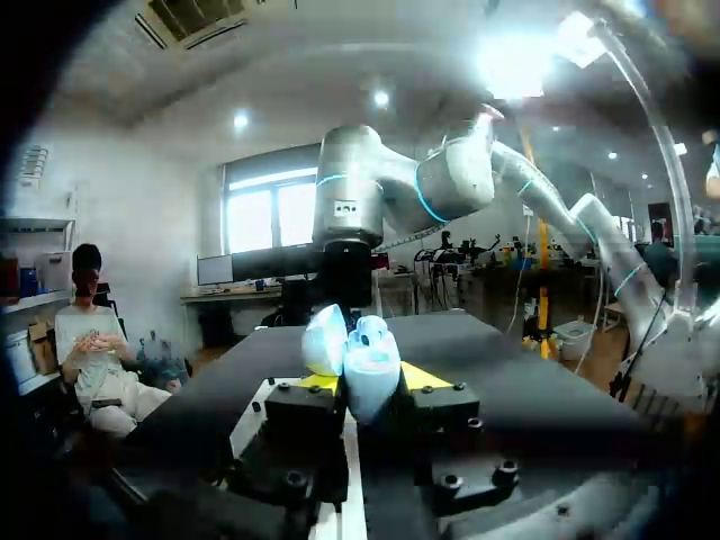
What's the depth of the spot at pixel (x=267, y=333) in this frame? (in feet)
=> 2.2
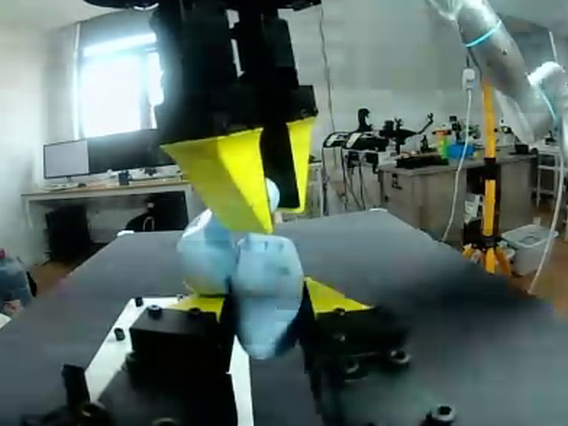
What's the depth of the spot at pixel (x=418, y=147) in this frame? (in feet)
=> 8.4
